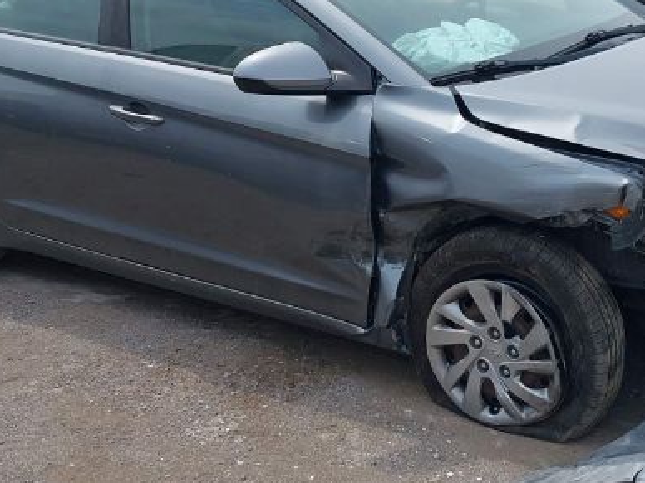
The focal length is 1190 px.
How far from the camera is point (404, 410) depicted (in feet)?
13.5

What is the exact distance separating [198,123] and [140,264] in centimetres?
71

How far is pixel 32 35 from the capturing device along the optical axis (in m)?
5.01

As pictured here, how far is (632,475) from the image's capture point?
344 cm

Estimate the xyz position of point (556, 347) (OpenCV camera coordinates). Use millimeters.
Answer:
(712, 324, 3640)

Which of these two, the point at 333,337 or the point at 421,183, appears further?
the point at 333,337

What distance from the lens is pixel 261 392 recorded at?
4.35 m

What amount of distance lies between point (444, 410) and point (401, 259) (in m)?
0.53

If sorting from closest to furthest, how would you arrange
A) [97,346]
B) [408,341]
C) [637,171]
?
[637,171] < [408,341] < [97,346]

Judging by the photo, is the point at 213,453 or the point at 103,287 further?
the point at 103,287

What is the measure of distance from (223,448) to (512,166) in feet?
4.36

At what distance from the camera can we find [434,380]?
398 cm

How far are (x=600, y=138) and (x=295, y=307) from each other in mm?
1304

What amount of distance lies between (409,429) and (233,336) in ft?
3.55

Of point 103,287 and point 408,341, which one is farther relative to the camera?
point 103,287

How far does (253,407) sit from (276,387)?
0.51 feet

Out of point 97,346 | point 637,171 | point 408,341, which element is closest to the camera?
point 637,171

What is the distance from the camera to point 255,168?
4.21m

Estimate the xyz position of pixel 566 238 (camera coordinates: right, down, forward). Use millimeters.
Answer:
(750, -9, 3652)

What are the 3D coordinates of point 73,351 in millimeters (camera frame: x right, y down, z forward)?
(-970, 425, 4815)

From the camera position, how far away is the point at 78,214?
4888 mm

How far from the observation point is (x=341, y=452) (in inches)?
154

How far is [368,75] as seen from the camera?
13.0 ft
